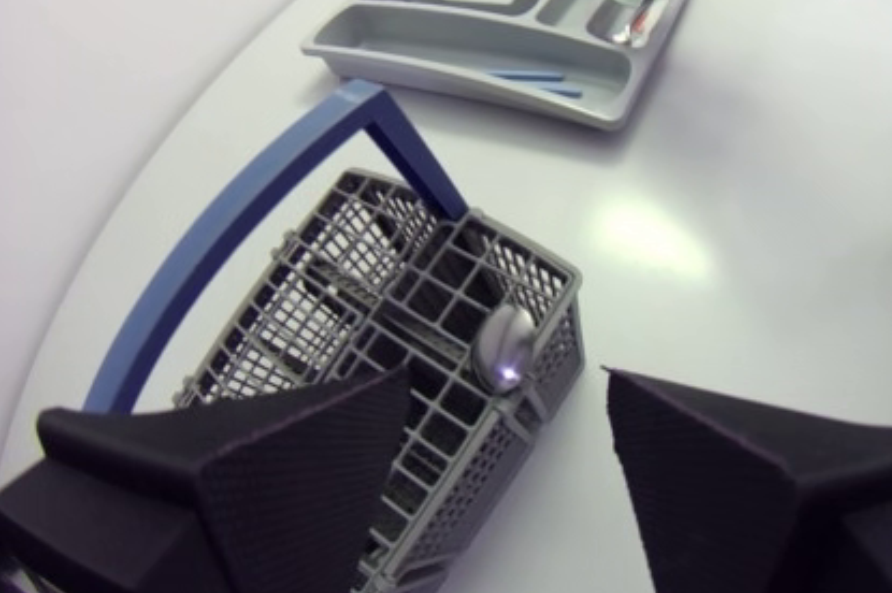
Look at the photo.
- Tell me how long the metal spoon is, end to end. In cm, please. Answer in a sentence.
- The physical length of the metal spoon comes to roughly 3.5 cm.
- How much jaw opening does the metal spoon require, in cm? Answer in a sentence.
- The real-world width of the metal spoon is close to 2.3 cm.
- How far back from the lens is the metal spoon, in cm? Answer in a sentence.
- From the viewpoint of this photo, the metal spoon is 17.7 cm away.
